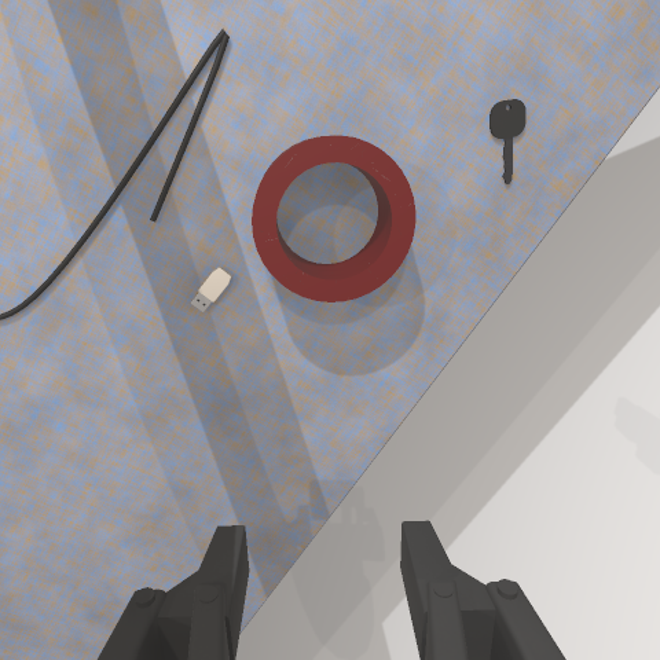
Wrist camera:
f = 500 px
Only counting the approach direction, pixel x=484, y=281 is forward of the fingertip plane by 0.273 m.
To center the USB stick at pixel x=212, y=288 on the tool axis, the gripper moves 0.079 m left and 0.012 m up.
The Euclidean distance from the gripper fingertips to the roll of tape at pixel x=380, y=244 is 0.242 m.
Laterally, the key at pixel x=508, y=129 lies away from the gripper tips by 0.136 m right.
Compared with the jaws, pixel x=153, y=19 is off to the left.
